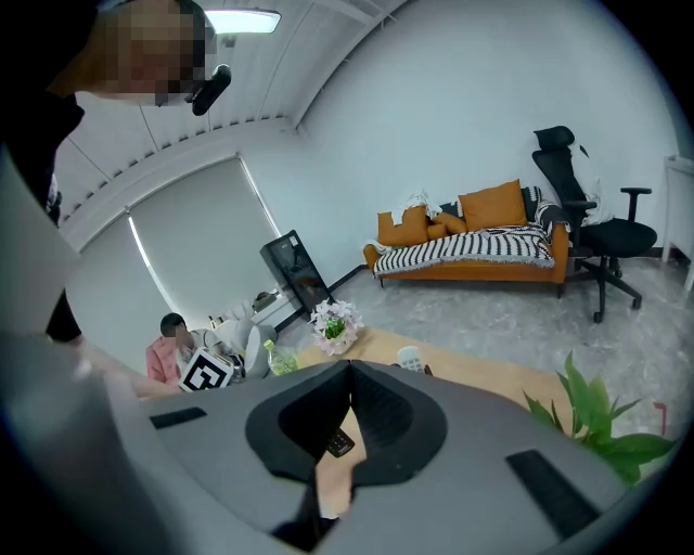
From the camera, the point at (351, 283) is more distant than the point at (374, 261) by 0.71 m.
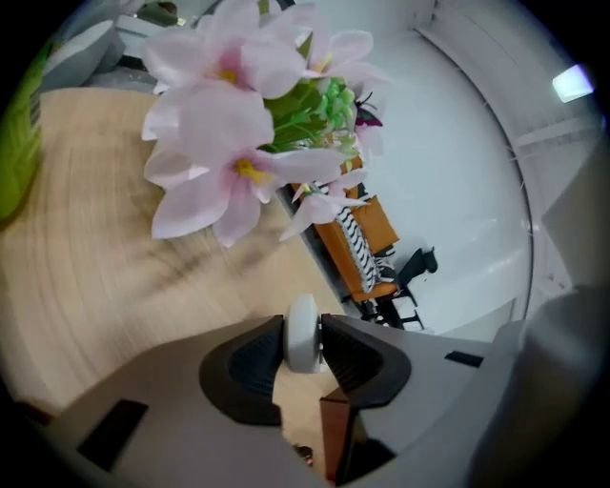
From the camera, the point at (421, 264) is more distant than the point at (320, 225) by 0.20 m.
